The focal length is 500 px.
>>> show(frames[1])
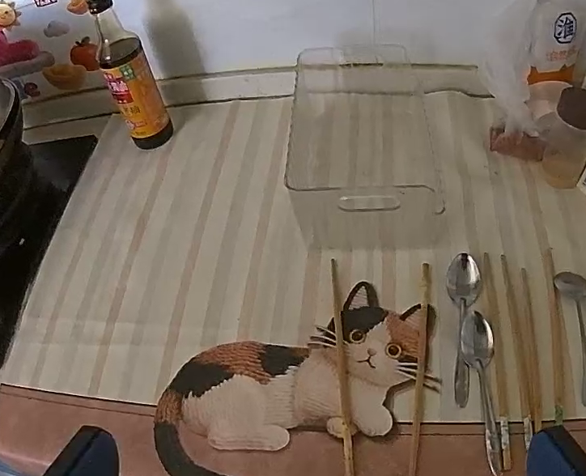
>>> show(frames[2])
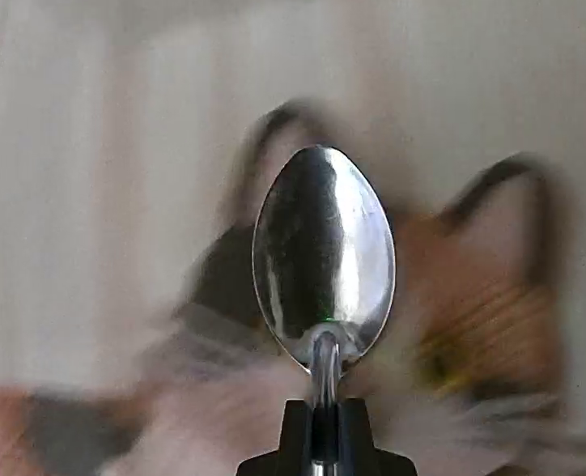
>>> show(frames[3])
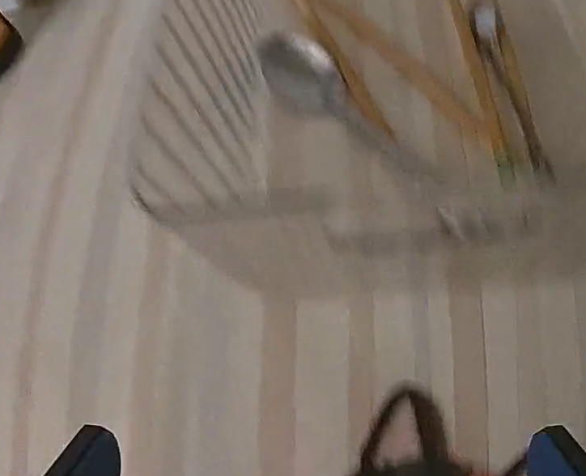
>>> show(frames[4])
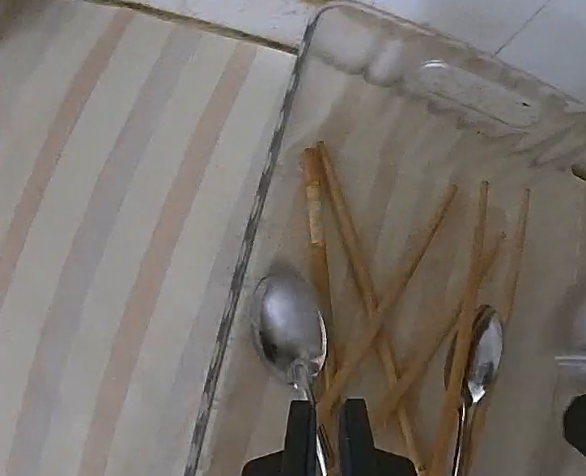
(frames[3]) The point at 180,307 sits 23.1 centimeters from the camera.
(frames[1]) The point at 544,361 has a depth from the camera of 43.4 centimeters.
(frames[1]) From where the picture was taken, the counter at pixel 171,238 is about 59.6 centimeters away.
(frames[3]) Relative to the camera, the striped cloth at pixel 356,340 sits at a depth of 20.9 centimeters.
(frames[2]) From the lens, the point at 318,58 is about 13.9 centimeters away.
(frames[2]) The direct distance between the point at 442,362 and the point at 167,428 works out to 7.5 centimeters.
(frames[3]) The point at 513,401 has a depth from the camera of 18.5 centimeters.
